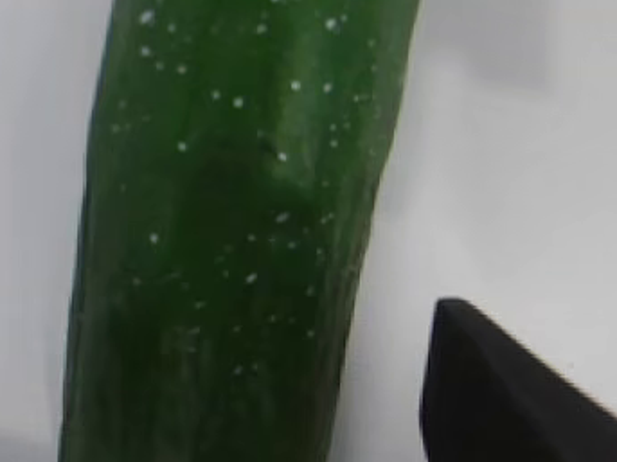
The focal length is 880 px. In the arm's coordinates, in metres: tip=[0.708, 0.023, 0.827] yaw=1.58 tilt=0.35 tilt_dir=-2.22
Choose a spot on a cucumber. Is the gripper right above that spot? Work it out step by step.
Cucumber: pixel (245, 229)
Going straight down, the gripper lands at: (198, 357)
Error right in the picture ≈ 0.006 m
Error up in the picture ≈ 0.018 m
Picture right, in the arm's axes = (cos(yaw), sin(yaw)) = (cos(1.58), sin(1.58)) = (-0.009, 1.000)
Picture up, in the arm's axes = (-sin(yaw), cos(yaw)) = (-1.000, -0.009)
Move = error right × picture right + error up × picture up = 0.006 × (-0.009, 1.000) + 0.018 × (-1.000, -0.009) = (-0.018, 0.006) m
New position = tip + move = (0.708, 0.023) + (-0.018, 0.006) = (0.690, 0.029) m
Distance to move = √((-0.018)² + 0.006²) = 0.019 m
Lined up (within 0.02 m)? 0.019 < 0.02, so yes
